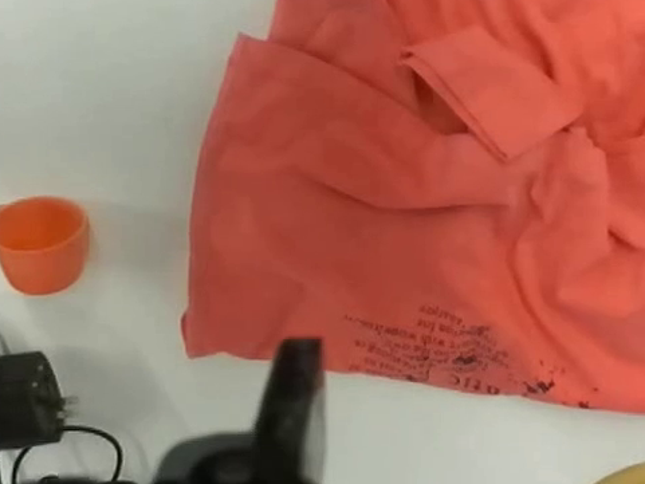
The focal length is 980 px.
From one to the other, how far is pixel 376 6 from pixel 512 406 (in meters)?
0.291

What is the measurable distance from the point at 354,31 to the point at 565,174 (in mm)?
147

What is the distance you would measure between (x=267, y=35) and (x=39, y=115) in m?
0.155

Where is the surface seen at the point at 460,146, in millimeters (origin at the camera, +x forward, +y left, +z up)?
(564, -80, 55)

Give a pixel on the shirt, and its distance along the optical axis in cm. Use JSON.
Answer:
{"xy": [445, 217], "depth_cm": 59.4}

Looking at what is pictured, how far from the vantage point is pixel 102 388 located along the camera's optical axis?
71.0cm

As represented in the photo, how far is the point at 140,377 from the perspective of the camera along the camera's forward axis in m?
0.702

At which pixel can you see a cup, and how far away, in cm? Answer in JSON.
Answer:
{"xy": [39, 244], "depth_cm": 63.3}

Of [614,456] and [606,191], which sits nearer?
[606,191]

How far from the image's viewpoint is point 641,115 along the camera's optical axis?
1.850 ft

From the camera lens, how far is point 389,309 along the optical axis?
626 mm

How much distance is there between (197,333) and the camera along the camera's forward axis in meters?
0.650

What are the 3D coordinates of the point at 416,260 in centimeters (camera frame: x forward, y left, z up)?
(60.9, -5.9, -1.2)

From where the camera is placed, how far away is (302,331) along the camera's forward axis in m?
0.642

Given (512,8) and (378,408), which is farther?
(378,408)

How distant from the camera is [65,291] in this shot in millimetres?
679

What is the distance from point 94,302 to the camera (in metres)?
0.679

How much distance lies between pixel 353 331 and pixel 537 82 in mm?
201
